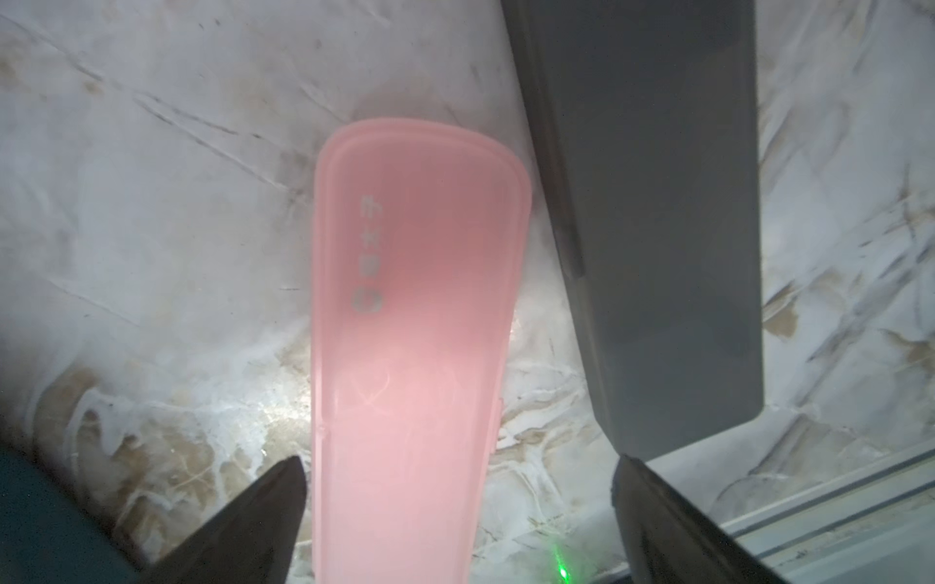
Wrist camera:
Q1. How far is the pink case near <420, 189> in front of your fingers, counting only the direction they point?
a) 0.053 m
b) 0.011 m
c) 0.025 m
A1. a

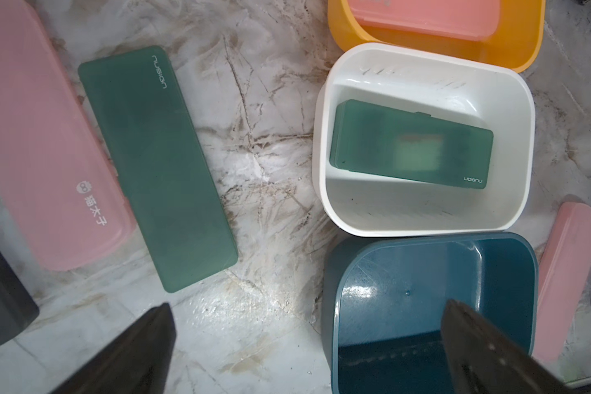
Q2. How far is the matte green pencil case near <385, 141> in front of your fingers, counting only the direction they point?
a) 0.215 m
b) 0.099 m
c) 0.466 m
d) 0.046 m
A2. a

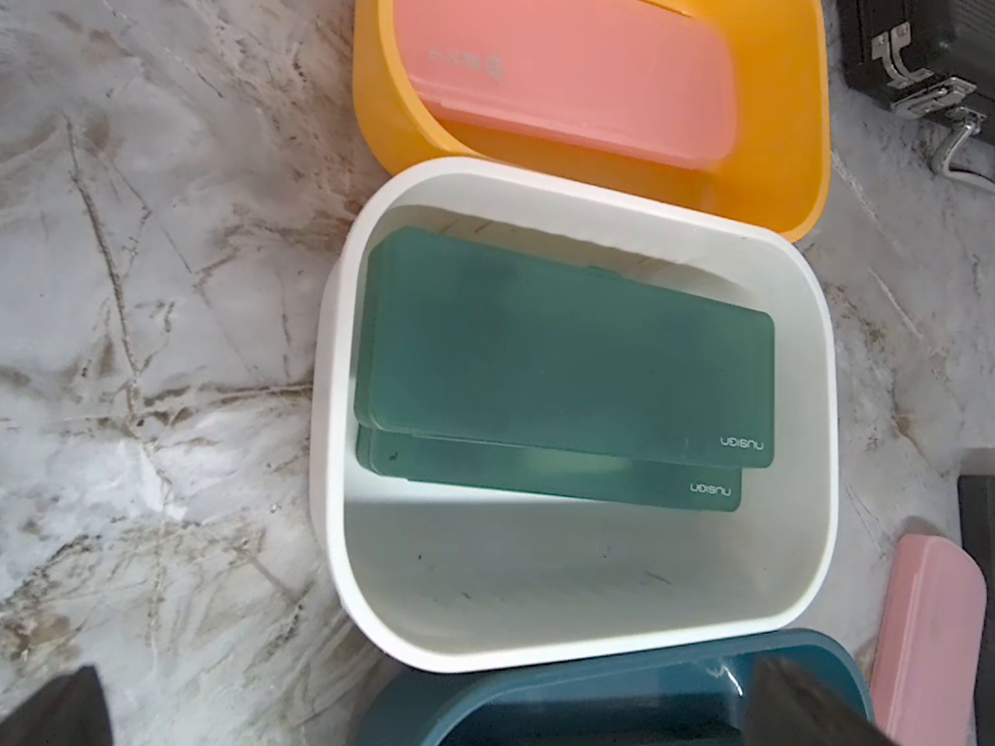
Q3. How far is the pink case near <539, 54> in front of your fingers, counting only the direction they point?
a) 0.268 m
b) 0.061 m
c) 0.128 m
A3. a

